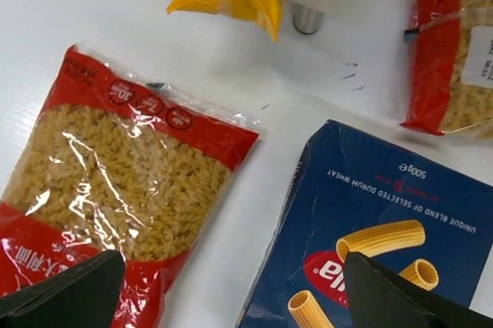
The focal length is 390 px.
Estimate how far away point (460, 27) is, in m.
0.304
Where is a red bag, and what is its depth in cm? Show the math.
Location: (122, 169)
Edge pixels: (16, 168), (187, 256)
Span in pixels = sqrt((187 - 16)^2 + (256 - 168)^2) = 192 px
Physical span ≈ 15.5 cm
Depth = focal length * physical span / span in pixels = 390 * 15.5 / 192 = 31.5 cm
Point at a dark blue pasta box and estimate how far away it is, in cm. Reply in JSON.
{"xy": [365, 196], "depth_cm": 26.8}
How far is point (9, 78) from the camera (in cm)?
34.6
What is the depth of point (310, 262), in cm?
26.7
